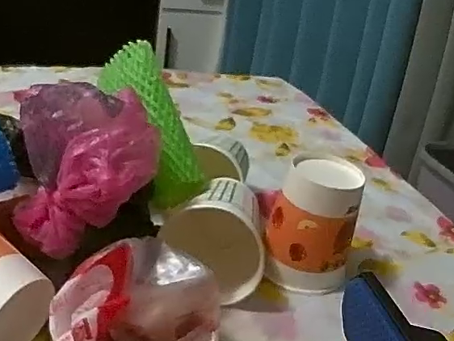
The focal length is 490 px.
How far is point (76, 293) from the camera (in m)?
0.214
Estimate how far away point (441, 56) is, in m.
0.607
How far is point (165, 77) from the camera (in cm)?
73.4
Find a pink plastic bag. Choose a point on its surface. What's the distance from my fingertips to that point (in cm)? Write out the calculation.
Where the fingertips would meet: at (160, 281), depth ≈ 13.1 cm
Pink plastic bag: at (93, 146), depth ≈ 23.5 cm
Ahead = object depth − fingertip depth = 23.5 − 13.1 = 10.4 cm
Right of the fingertips ≈ -3.2 cm
Down from the fingertips ≈ -3.8 cm
Straight-line distance = √(ahead² + right² + down²) = √(10.4² + (-3.2)² + (-3.8)²) = 11.5 cm
